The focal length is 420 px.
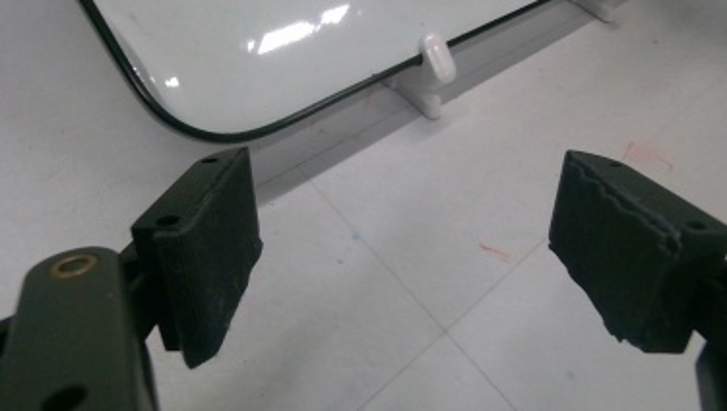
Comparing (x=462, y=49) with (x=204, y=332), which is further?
(x=462, y=49)

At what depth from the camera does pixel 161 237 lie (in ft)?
0.241

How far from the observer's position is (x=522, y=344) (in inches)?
5.93

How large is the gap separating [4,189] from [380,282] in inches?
5.77

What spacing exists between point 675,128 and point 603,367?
0.157 m

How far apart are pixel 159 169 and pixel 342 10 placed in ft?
0.322

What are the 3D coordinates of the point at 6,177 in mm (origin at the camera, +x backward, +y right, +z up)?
(-166, -137, 11)

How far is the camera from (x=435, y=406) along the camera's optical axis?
13.6cm

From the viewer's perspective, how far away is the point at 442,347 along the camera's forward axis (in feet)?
0.482

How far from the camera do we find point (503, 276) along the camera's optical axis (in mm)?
165

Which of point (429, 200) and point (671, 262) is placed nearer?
point (671, 262)

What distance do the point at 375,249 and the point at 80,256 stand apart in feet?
0.349

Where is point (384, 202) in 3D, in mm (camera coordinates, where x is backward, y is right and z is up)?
(-179, 9, 1)

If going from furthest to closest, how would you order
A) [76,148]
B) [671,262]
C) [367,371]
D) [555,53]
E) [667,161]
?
[555,53] > [667,161] > [76,148] > [367,371] > [671,262]

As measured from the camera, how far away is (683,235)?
0.226 feet

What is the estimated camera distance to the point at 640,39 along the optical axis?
276 millimetres

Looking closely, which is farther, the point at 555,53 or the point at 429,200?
the point at 555,53

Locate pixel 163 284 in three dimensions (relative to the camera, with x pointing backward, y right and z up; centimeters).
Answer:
(-7.7, -3.6, -1.4)

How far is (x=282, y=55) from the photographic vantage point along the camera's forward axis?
15.7 centimetres

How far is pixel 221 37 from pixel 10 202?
0.101 m

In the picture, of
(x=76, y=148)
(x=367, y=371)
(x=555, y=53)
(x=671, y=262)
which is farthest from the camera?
(x=555, y=53)

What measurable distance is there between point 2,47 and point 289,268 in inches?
7.00

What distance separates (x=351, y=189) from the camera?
18.1 cm
